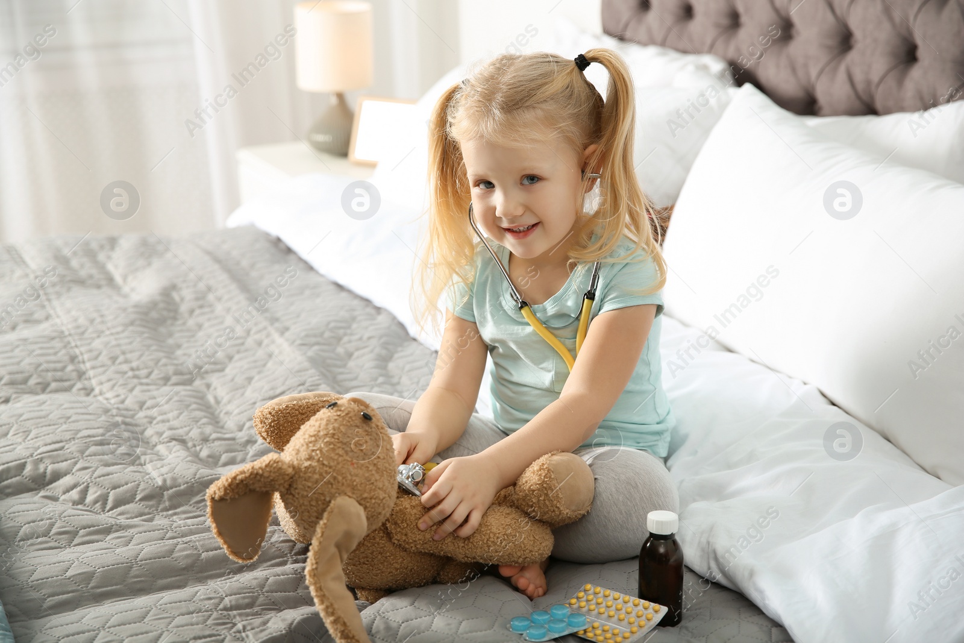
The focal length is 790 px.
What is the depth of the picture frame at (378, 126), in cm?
247.9
